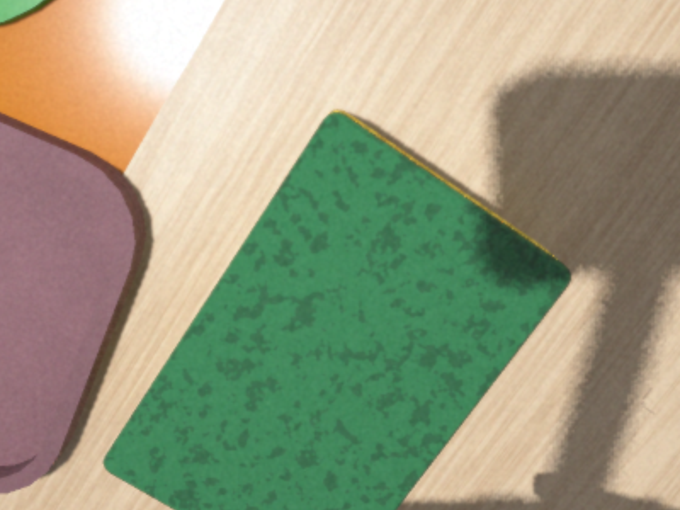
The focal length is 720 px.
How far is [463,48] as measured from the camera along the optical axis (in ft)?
0.629

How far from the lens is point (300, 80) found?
0.195 metres

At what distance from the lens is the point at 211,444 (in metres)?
0.189

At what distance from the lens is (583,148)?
7.75 inches

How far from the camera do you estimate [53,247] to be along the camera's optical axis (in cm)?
20.4

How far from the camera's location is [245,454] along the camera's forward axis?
7.47 inches

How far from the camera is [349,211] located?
17.4cm

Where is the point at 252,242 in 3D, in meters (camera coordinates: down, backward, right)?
(-0.003, -0.177, -0.021)

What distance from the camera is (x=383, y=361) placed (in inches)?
7.20

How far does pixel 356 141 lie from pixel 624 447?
0.422 ft

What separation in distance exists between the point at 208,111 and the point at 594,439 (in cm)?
15.0

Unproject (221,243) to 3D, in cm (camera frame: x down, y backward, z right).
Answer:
(-0.3, -20.5, -3.4)
